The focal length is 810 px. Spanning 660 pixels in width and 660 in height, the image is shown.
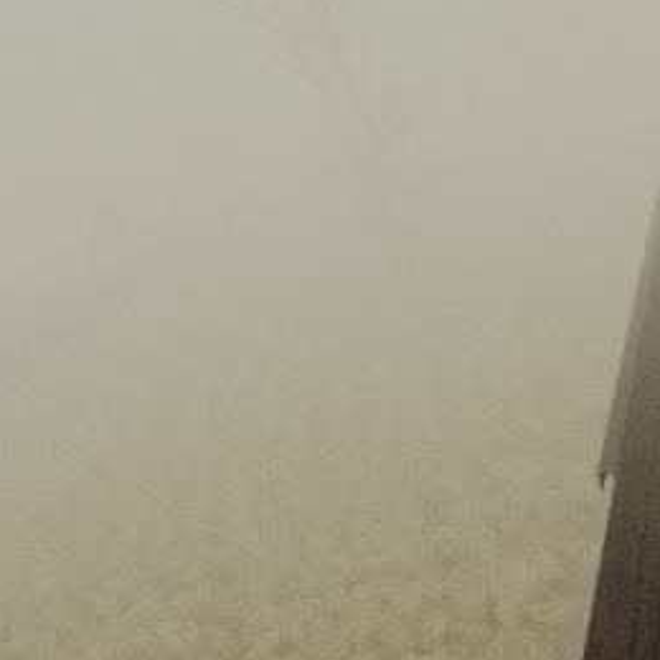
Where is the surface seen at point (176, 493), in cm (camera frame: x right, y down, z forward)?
(-343, 368, 1752)

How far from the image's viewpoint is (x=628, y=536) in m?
4.50

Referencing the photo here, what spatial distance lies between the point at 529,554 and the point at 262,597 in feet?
14.4

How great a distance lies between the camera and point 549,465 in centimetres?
1470

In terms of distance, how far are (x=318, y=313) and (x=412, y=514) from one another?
11865 millimetres

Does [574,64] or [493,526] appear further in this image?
[574,64]

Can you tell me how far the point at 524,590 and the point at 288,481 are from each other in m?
5.94

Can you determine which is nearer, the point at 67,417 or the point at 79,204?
the point at 67,417

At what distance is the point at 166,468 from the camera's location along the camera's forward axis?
1771 centimetres

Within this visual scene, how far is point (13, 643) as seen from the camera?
12.6 meters

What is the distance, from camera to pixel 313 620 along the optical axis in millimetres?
12096

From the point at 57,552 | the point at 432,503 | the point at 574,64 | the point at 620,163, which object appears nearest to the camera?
the point at 432,503

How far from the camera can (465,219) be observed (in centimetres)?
3332

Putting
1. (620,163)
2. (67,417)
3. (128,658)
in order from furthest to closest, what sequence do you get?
(620,163), (67,417), (128,658)

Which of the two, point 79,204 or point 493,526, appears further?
point 79,204

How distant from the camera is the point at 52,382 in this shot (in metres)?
25.4

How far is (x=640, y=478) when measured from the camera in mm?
5013

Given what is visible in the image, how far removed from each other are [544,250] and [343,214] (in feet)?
42.9

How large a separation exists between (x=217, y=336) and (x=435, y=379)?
29.4ft

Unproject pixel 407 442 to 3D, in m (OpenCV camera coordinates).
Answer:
(1.61, 2.48, 17.18)

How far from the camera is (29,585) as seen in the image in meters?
14.9

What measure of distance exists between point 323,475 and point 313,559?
2.74m

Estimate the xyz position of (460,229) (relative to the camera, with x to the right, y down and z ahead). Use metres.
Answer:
(5.03, -3.70, 32.87)
